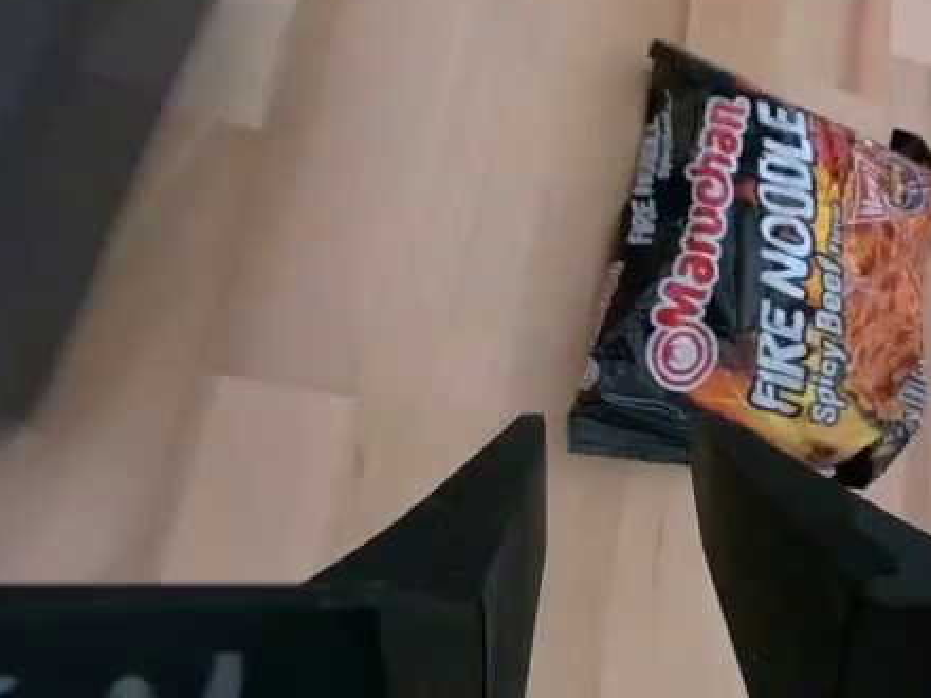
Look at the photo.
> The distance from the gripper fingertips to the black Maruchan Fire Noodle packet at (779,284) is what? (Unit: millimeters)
131mm
